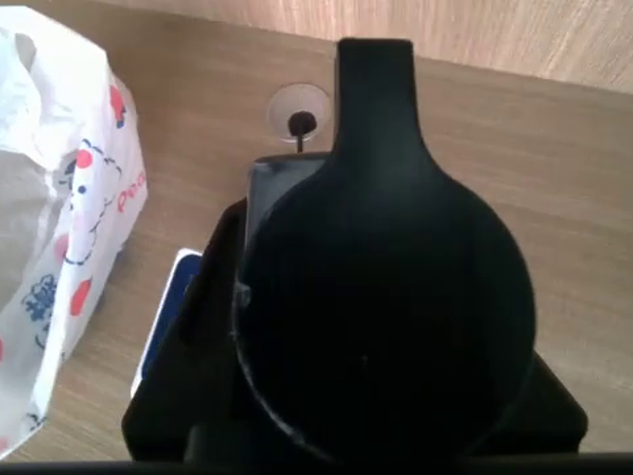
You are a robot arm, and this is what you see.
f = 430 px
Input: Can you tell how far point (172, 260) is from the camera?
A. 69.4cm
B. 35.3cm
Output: B.
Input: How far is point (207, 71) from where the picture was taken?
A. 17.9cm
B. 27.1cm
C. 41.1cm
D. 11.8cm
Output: C.
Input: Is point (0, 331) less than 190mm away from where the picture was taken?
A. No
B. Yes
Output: A.
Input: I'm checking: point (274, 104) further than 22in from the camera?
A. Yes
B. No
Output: B.
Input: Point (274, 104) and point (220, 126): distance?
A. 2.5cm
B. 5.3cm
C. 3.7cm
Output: B.
